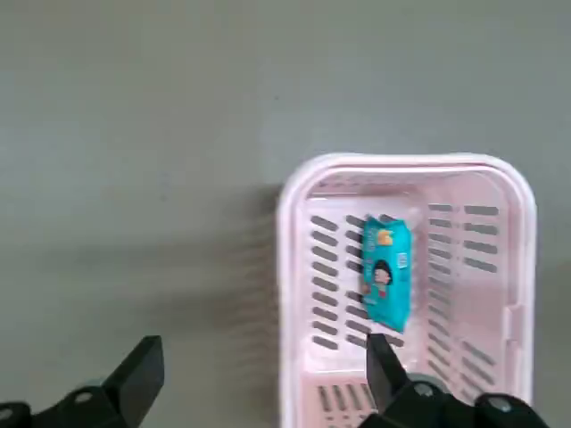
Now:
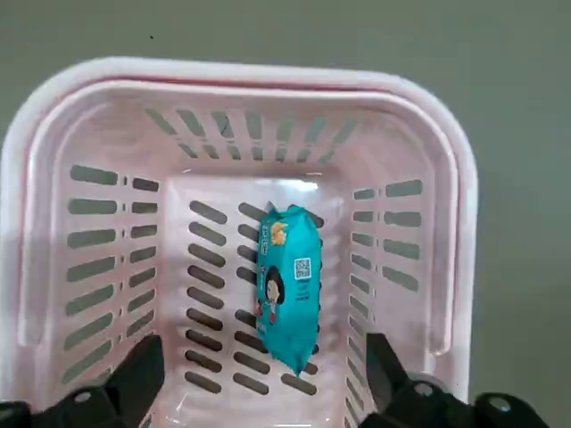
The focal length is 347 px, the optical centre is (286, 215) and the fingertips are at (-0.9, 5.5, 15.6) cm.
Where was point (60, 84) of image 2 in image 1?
[308, 171]
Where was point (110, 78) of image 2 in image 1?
[333, 166]
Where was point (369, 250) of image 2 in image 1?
[449, 246]
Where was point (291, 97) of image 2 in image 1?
[423, 172]
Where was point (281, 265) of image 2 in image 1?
[390, 259]
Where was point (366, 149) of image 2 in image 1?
[452, 185]
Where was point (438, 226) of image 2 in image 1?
[511, 236]
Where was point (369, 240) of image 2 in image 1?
[448, 239]
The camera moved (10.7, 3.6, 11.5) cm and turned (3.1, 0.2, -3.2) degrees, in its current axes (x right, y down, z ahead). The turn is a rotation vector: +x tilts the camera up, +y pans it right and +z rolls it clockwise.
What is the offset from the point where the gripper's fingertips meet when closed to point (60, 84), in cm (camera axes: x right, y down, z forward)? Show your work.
Same point in image 1: (308, 171)
Lens distortion: small
Without the rotation = (308, 171) rotated by (-3.1, -0.2, 3.2) degrees = (309, 191)
Parallax in x = 309 - 60 = 249 px
Pixels from centre = 309 - 286 = 23 px
Depth = (focal length * move right - pixels from centre * move ahead) / parallax = (347 * 10.7 - 23 * 11.5) / 249 = (3712.9 - 264.5) / 249 = 3448.4 / 249 = 13.8 cm
Right of the camera: about -9.1 cm
Down from the camera: about -5.3 cm
Offset = (right, down, depth) - fingertips = (-9.1, -5.3, 13.8) - (-0.9, 5.5, 15.6) = (-8.2, -10.8, -1.8) cm
Between the fingers? no
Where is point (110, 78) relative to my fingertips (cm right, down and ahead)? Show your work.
Same point in image 1: (333, 166)
Lens distortion: small
Without the rotation = (333, 166) rotated by (-3.1, -0.2, 3.2) degrees = (334, 188)
Parallax in x = 334 - 110 = 224 px
Pixels from centre = 334 - 286 = 48 px
Depth = (focal length * move right - pixels from centre * move ahead) / parallax = (347 * 10.7 - 48 * 11.5) / 224 = (3712.9 - 552) / 224 = 3160.9 / 224 = 14.1 cm
Right of the camera: about -7.3 cm
Down from the camera: about -5.7 cm
Offset = (right, down, depth) - fingertips = (-7.3, -5.7, 14.1) - (-0.9, 5.5, 15.6) = (-6.4, -11.2, -1.5) cm
Between the fingers? no
